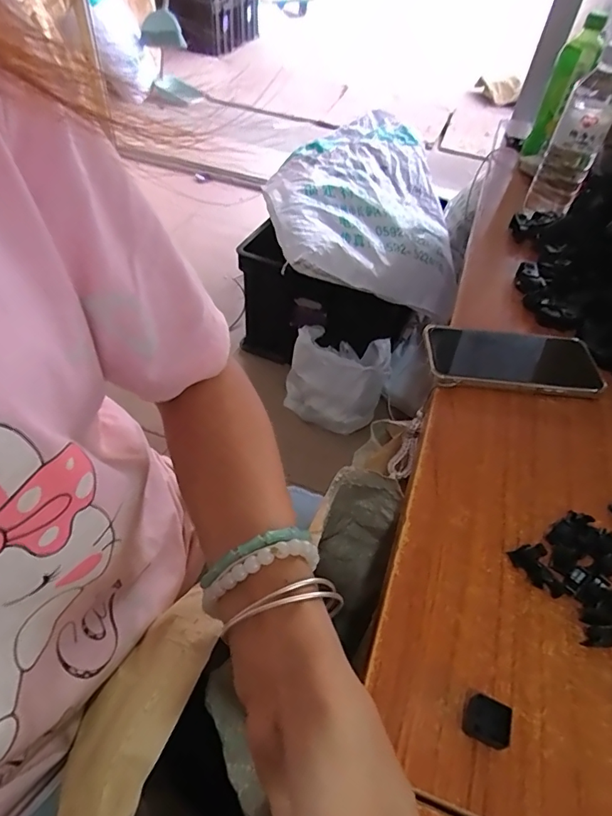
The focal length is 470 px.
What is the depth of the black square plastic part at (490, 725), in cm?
25.7
